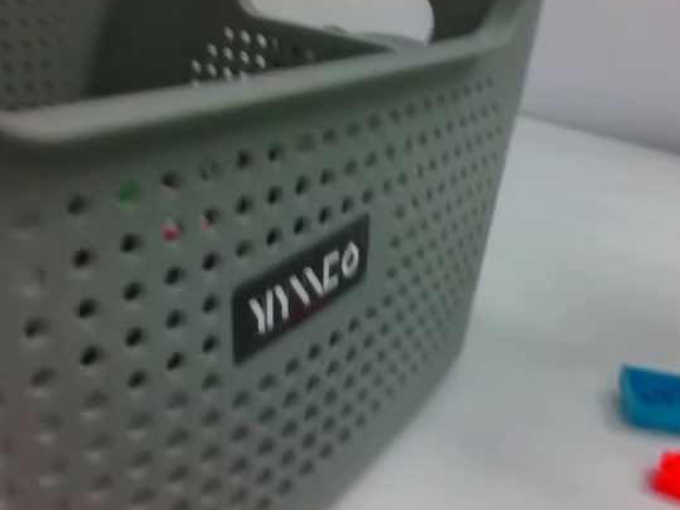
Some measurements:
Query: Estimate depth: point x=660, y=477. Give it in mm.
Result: around 300 mm
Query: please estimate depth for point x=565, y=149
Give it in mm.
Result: around 734 mm
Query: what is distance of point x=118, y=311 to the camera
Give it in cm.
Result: around 15.0 cm
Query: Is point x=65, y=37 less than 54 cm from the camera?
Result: yes
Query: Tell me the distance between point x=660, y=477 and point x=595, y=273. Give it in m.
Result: around 0.202 m
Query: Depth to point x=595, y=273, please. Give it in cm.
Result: around 48.3 cm
